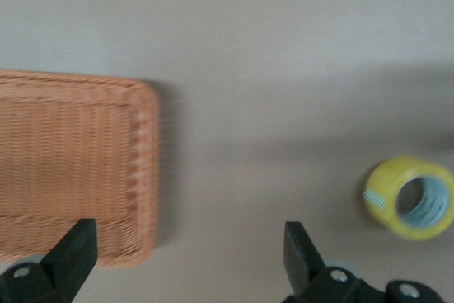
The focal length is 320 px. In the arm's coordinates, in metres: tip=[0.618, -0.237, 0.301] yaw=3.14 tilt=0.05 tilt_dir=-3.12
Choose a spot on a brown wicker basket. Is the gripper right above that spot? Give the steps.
Brown wicker basket: at (48, 151)
Spot straight below the gripper: (193, 143)
Error right in the image ≈ -0.205 m
Error up in the image ≈ -0.005 m
Image right, in the arm's axes = (cos(yaw), sin(yaw)) = (cos(3.14), sin(3.14)) = (-1.000, 0.002)
Image up, in the arm's axes = (-sin(yaw), cos(yaw)) = (-0.002, -1.000)
Move = error right * image right + error up * image up = -0.205 * (-1.000, 0.002) + (-0.005) * (-0.002, -1.000) = (0.205, 0.005) m
New position = tip + move = (0.618, -0.237) + (0.205, 0.005) = (0.823, -0.232) m
Distance to move = sqrt(0.205^2 + 0.005^2) = 0.205 m
Lined up (within 0.02 m)? 0.205 >= 0.02, so no
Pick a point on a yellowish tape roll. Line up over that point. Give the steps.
Yellowish tape roll: at (434, 213)
Spot straight below the gripper: (193, 143)
Error right in the image ≈ 0.337 m
Error up in the image ≈ -0.103 m
Image right, in the arm's axes = (cos(yaw), sin(yaw)) = (cos(3.14), sin(3.14)) = (-1.000, 0.002)
Image up, in the arm's axes = (-sin(yaw), cos(yaw)) = (-0.002, -1.000)
Move = error right * image right + error up * image up = 0.337 * (-1.000, 0.002) + (-0.103) * (-0.002, -1.000) = (-0.337, 0.104) m
New position = tip + move = (0.618, -0.237) + (-0.337, 0.104) = (0.281, -0.133) m
Distance to move = sqrt((-0.337)^2 + 0.104^2) = 0.353 m
Lined up before moving (within 0.02 m)? 0.353 >= 0.02, so no
